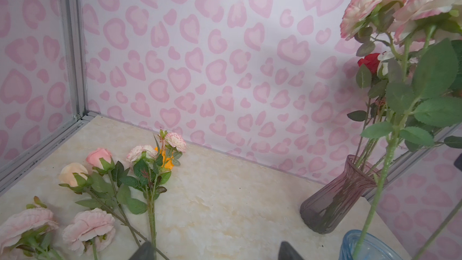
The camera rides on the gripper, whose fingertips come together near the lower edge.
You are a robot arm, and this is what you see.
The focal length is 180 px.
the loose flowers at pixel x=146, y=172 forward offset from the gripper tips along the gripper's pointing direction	31.2 centimeters
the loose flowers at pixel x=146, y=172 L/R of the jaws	Left
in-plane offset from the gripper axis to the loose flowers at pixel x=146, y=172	Left: 16.2 centimeters; down: 15.8 centimeters
